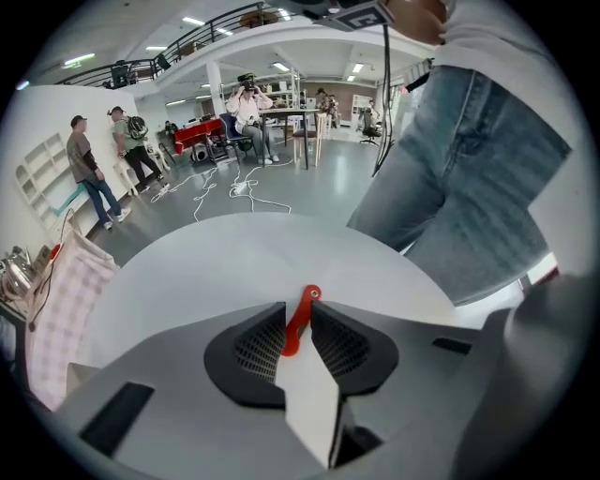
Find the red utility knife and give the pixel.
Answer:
(302, 301)

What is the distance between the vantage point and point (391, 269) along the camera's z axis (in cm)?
14.8

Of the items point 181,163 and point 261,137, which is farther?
point 181,163

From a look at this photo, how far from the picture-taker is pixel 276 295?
136mm

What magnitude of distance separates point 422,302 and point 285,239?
0.601 feet

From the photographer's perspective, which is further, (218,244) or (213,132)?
(213,132)

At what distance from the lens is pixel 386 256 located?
0.515 ft

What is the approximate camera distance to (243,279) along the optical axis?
0.142 meters

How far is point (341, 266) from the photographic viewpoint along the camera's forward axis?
15.4 cm

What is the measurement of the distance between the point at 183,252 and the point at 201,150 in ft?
9.738

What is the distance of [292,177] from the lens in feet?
5.139

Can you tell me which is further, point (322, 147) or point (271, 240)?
point (322, 147)

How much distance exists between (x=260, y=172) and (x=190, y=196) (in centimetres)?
90.2

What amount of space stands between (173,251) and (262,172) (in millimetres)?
1736

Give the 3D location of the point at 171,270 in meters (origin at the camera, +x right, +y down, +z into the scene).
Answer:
(-0.156, 0.044, 0.137)

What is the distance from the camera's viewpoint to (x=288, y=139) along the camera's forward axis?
2749 mm

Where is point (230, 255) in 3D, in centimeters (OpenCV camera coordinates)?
(-8.0, 2.5, 15.7)

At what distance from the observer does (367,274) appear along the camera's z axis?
0.148 m
